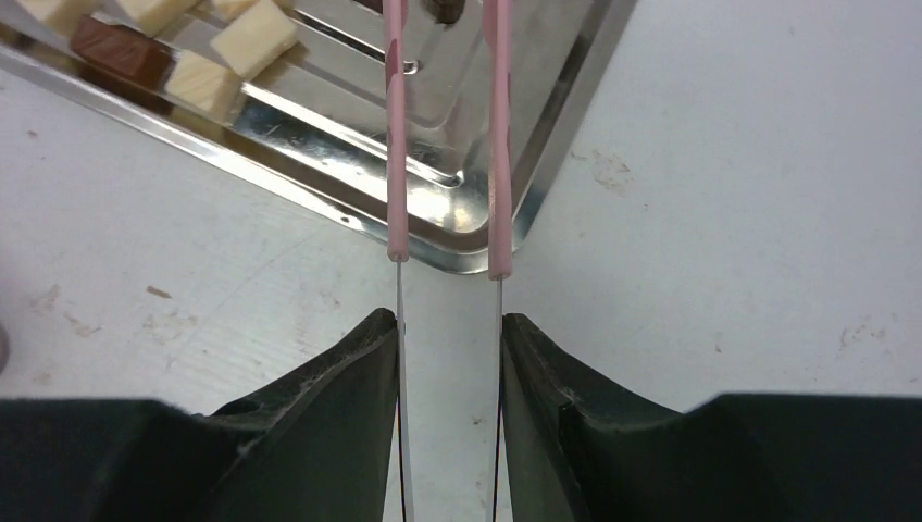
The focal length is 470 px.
If you pull the metal tray located at (299,144) toward the centre of the photo, on which side of it are you, left or right? -> right
Tapping the chocolate located at (116,49) on its right edge sends it which way, toward the centre or away from the centre of the image? -> away from the centre
Without any mirroring error, which side of the gripper does the chocolate located at (116,49) show up on in the camera image, right or left? -> left
